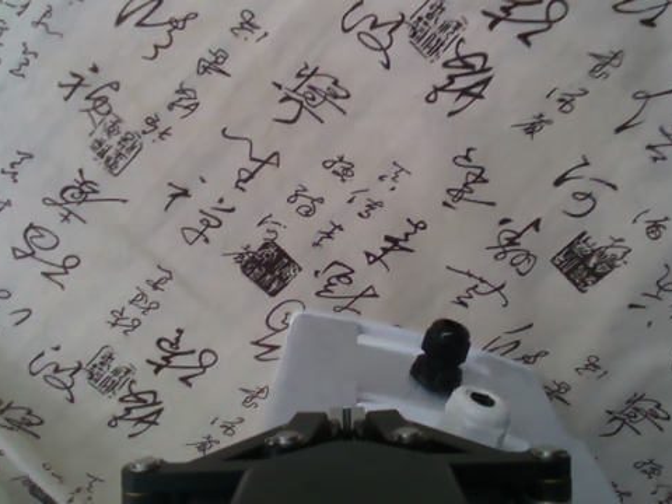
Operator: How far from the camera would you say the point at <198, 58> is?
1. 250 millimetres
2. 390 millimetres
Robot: 2
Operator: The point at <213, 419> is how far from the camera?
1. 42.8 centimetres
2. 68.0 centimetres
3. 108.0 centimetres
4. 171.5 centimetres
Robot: 1
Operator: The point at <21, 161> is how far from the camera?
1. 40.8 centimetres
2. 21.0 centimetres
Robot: 1
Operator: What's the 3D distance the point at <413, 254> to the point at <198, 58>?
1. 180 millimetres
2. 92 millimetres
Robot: 1
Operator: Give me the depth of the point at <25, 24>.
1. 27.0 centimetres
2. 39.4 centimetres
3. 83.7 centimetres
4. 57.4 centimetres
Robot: 2
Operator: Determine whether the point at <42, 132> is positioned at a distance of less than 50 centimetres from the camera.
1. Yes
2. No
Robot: 1
